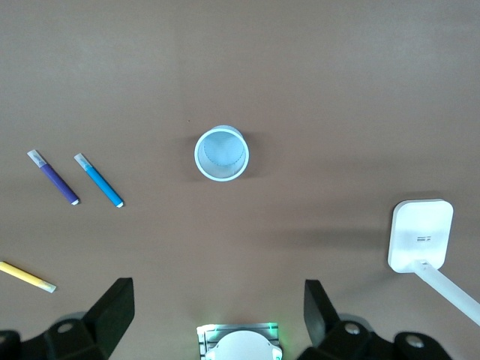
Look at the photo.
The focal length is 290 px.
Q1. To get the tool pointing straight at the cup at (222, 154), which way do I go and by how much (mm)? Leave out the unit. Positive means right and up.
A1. (-24, 65)

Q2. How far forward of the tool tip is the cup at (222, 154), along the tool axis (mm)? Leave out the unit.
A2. 418

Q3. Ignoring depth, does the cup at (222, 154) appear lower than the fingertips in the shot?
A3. no

